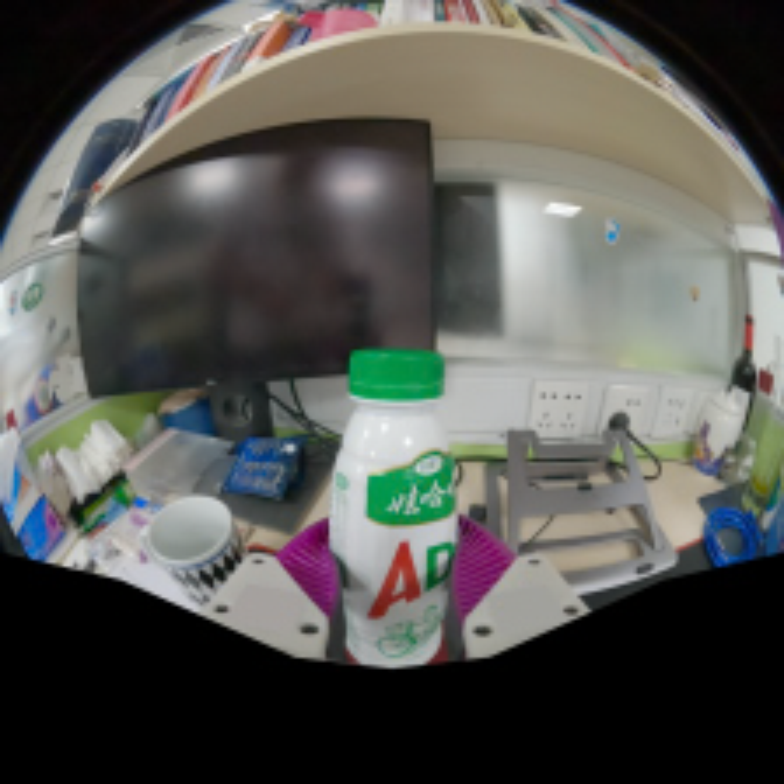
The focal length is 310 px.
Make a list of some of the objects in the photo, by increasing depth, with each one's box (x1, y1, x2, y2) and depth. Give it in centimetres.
white patterned mug: [140, 497, 245, 606], 19.3 cm
black monitor: [77, 119, 434, 396], 30.2 cm
gray laptop stand: [486, 430, 679, 595], 32.7 cm
white power socket: [598, 385, 651, 438], 35.0 cm
blue snack packet: [224, 438, 308, 500], 36.1 cm
white power socket: [528, 382, 588, 438], 38.6 cm

